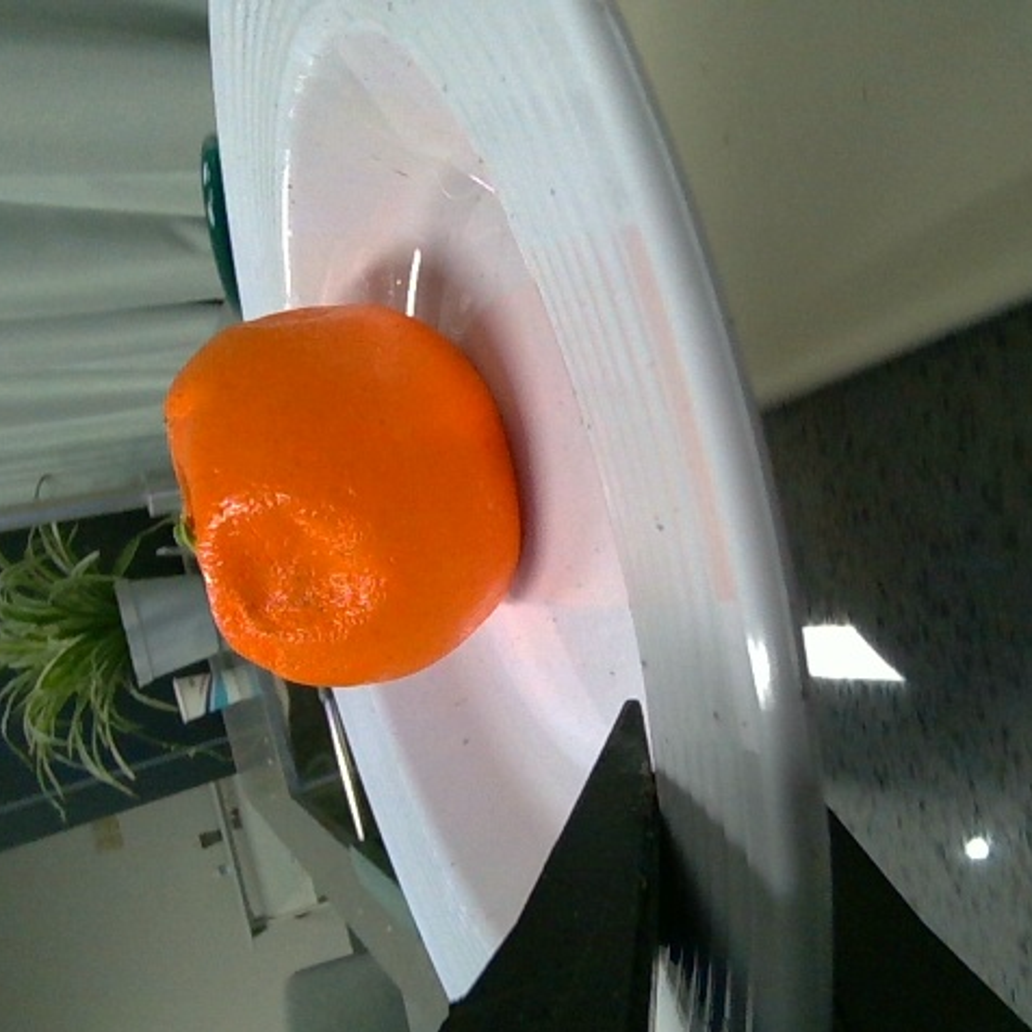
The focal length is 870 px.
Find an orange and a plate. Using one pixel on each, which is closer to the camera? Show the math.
Orange: pixel (337, 434), depth ≈ 13.9 cm
Plate: pixel (519, 139), depth ≈ 7.0 cm
Depths: 7.0 < 13.9
Answer: plate
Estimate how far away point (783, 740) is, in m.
0.062
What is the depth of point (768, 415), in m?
0.202
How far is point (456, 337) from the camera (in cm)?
16.9
